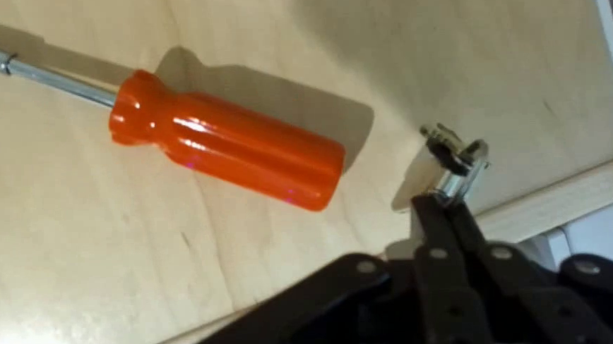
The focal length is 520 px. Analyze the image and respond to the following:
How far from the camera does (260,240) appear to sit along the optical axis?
22.9cm

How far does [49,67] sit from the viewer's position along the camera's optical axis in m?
0.209

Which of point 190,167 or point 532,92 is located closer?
point 190,167

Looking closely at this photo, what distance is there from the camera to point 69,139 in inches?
8.43

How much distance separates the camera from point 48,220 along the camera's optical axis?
21.7cm

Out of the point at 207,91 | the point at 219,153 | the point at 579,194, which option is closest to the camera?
the point at 219,153

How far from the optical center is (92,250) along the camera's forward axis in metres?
0.220

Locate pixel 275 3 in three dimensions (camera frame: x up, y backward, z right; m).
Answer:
(0.070, -0.217, -0.012)

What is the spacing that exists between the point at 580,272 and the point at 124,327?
0.183 m

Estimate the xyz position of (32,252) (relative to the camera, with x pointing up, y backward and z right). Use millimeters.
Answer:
(-32, -217, -109)

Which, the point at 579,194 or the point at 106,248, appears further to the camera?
the point at 579,194

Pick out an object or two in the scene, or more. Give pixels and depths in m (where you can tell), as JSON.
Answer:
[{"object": "keys", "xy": [454, 158]}, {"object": "screwdriver", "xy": [236, 149], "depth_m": 0.192}]

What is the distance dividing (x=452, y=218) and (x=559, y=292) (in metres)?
0.050

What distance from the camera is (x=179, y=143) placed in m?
0.192

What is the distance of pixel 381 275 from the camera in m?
0.117

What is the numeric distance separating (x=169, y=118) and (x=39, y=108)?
59 mm

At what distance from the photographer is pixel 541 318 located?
92 millimetres

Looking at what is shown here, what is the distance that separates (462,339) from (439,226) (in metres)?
0.058
